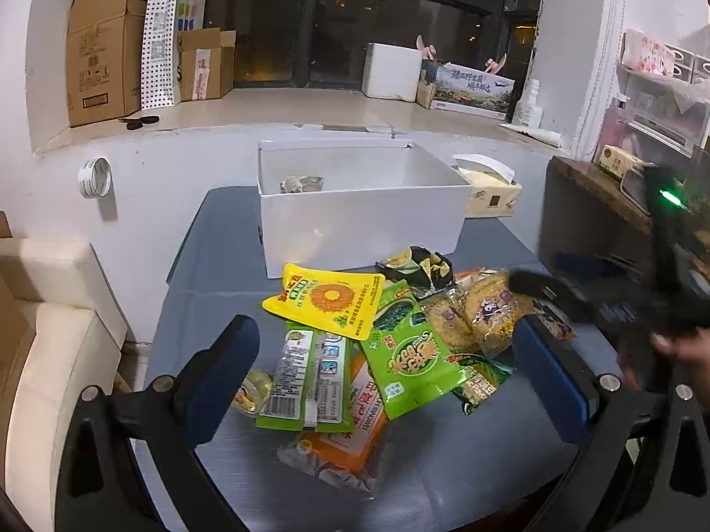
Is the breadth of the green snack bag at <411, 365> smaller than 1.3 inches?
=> no
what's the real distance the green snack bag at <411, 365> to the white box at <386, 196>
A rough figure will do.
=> Estimated: 8 inches.
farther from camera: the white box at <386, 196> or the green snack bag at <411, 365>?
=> I think the white box.
